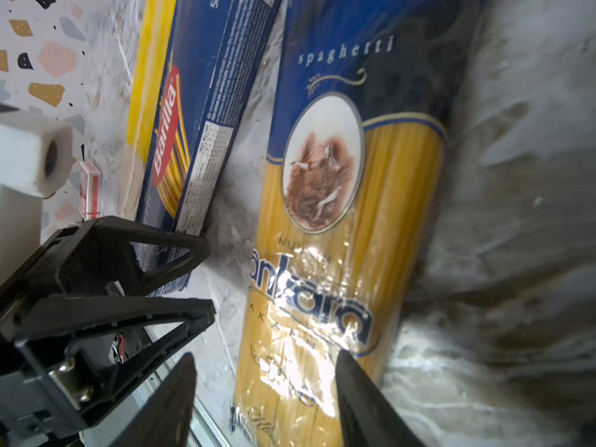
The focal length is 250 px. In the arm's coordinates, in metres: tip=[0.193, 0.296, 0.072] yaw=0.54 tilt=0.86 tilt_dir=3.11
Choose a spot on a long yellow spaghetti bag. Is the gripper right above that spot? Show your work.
Long yellow spaghetti bag: at (374, 58)
Where the gripper would land: (312, 337)
Offset right in the image ≈ 0.026 m
Offset up in the image ≈ 0.108 m
Image right, in the arm's axes = (cos(yaw), sin(yaw)) = (cos(0.54), sin(0.54)) = (0.858, 0.514)
Image up, in the arm's axes = (-sin(yaw), cos(yaw)) = (-0.514, 0.858)
Move = offset right * image right + offset up * image up = 0.026 * (0.858, 0.514) + 0.108 * (-0.514, 0.858) = (-0.033, 0.106) m
Goal = tip + move = (0.193, 0.296) + (-0.033, 0.106) = (0.160, 0.402) m
Length of the move = sqrt((-0.033)^2 + 0.106^2) = 0.111 m
Lined up (within 0.02 m)? 0.111 >= 0.02, so no
